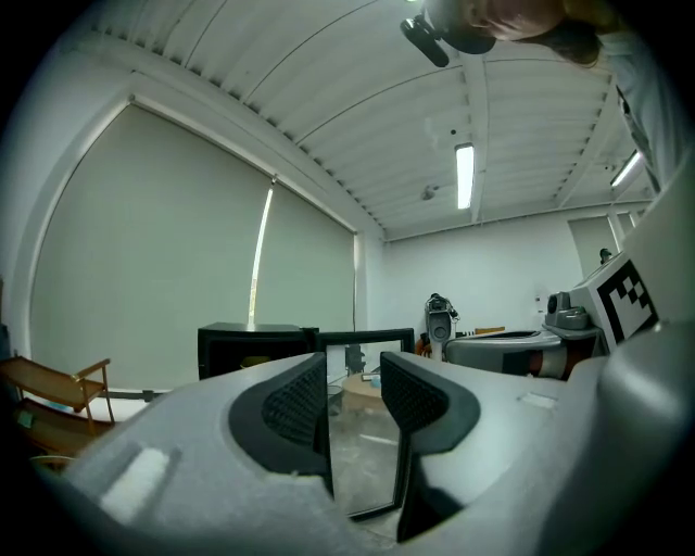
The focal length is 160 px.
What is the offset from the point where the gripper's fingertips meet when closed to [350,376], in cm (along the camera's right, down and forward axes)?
(-0.6, 30.7, 42.0)

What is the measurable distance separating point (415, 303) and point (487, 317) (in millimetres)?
1405

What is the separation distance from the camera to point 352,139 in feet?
4.885

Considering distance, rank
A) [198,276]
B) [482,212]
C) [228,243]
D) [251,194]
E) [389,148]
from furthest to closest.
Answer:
[482,212]
[389,148]
[251,194]
[228,243]
[198,276]

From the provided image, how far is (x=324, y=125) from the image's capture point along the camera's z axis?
1311 mm

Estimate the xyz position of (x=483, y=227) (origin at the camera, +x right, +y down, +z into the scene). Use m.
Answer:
(2.695, -0.962, 2.691)

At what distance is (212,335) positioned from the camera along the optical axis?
0.377 m

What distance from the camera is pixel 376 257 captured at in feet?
10.529

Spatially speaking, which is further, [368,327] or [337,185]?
[368,327]

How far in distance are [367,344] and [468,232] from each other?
11.340 feet

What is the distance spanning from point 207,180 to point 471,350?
1.776 metres

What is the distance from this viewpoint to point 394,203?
2.614 m

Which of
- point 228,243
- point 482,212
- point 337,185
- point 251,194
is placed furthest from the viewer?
point 482,212

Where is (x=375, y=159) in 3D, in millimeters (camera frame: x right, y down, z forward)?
(312, -1425, 1752)

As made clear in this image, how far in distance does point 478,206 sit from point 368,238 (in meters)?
2.009

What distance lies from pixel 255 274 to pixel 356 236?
6.661ft

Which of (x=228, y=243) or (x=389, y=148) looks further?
(x=389, y=148)

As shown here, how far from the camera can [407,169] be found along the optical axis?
74.37 inches

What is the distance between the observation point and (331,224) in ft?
8.015

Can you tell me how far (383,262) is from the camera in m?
3.520

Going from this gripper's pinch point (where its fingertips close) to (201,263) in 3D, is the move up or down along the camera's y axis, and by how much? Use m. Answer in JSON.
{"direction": "up", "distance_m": 0.142}

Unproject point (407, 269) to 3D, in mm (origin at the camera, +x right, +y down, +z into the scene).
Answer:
(1232, -115, 3365)

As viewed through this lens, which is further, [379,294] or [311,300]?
[379,294]

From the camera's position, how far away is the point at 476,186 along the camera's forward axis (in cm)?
177.0

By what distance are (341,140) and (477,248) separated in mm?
3014

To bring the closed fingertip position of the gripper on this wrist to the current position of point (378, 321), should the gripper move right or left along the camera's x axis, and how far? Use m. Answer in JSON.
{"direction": "right", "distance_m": 0.525}

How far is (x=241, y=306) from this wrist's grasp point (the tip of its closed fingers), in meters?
1.453
